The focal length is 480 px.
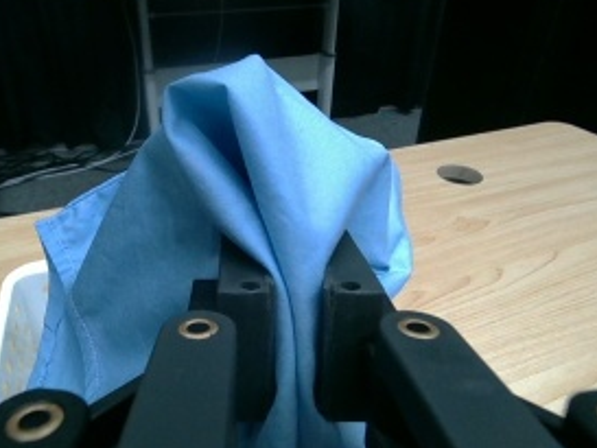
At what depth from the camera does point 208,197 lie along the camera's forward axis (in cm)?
8.7

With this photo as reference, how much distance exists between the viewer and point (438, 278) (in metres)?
0.405

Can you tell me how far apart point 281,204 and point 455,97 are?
1741 millimetres

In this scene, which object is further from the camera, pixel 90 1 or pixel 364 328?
pixel 90 1

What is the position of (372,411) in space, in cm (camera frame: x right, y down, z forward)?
(1.2, 3.0, 7.7)

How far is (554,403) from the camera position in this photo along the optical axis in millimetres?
311

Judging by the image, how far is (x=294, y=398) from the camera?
8.1 cm

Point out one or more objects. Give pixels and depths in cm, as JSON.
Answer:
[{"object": "blue cloth", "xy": [252, 186], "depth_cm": 8.7}]

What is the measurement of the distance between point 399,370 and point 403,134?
7.461ft

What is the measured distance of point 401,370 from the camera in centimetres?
6.5

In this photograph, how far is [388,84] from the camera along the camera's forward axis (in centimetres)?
232.5

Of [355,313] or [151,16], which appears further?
[151,16]

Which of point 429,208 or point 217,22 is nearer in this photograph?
point 429,208

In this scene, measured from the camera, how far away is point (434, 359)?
0.217 ft

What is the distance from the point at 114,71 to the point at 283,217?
1.912 m

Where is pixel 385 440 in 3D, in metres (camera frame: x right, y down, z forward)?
(0.013, 0.032, 0.072)

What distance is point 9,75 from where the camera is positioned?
5.384ft

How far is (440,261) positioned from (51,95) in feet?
5.819
